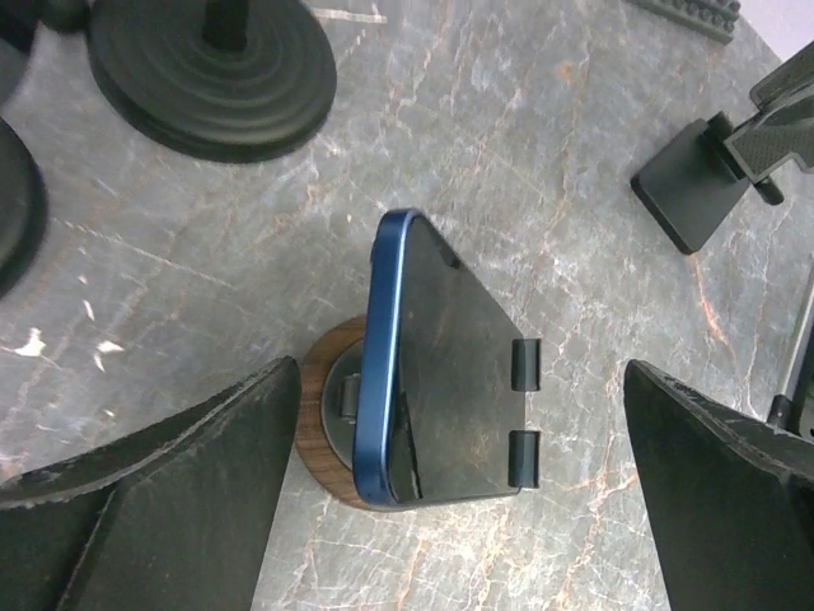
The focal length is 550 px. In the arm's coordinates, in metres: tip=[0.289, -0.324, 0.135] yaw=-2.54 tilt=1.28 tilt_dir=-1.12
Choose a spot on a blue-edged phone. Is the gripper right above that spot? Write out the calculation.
Blue-edged phone: at (441, 407)
Spot straight below the gripper: (454, 381)
Gap right in the picture: about -0.006 m
Gap up in the picture: about -0.008 m
Picture right, in the arm's axes = (cos(yaw), sin(yaw)) = (cos(-2.54), sin(-2.54)) = (-0.824, -0.566)
Picture up, in the arm's axes = (-sin(yaw), cos(yaw)) = (0.566, -0.824)
Move = gap right * picture right + gap up * picture up = -0.006 * (-0.824, -0.566) + (-0.008) * (0.566, -0.824) = (0.000, 0.010) m
New position = tip + move = (0.289, -0.324) + (0.000, 0.010) = (0.289, -0.314) m
Length of the move = sqrt(0.000^2 + 0.010^2) = 0.010 m
Lined up (within 0.02 m)? 0.010 < 0.02, so yes
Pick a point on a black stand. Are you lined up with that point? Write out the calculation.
Black stand: at (214, 70)
Spot straight below the gripper: (454, 381)
Gap right in the picture: about -0.084 m
Gap up in the picture: about 0.159 m
Picture right, in the arm's axes = (cos(yaw), sin(yaw)) = (cos(-2.54), sin(-2.54)) = (-0.824, -0.566)
Picture up, in the arm's axes = (-sin(yaw), cos(yaw)) = (0.566, -0.824)
Move = gap right * picture right + gap up * picture up = -0.084 * (-0.824, -0.566) + 0.159 * (0.566, -0.824) = (0.159, -0.083) m
New position = tip + move = (0.289, -0.324) + (0.159, -0.083) = (0.448, -0.407) m
Length of the move = sqrt(0.159^2 + (-0.083)^2) = 0.179 m
Lined up (within 0.02 m)? 0.179 >= 0.02, so no
